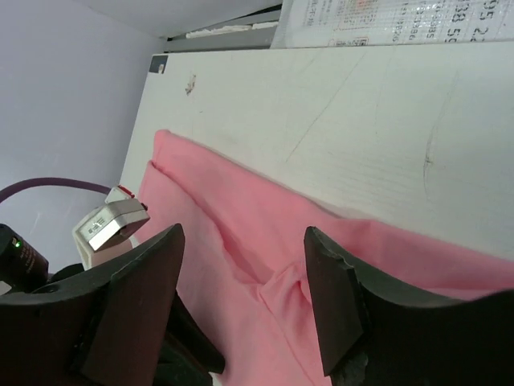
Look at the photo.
If the gripper were to line up with the printed sheet at 385,20, would it shift left or right?
right
How far must I push the gripper forward so the fingertips line up with the pink cloth at 265,273, in centimeters?
~3.6 centimeters
Forward gap along the gripper's pointing direction between gripper tips and the printed sheet at 385,20, in centimeters?
~15.7 centimeters
In which lateral direction, left or right, does the pink cloth at 265,273 sit relative to the gripper?
right
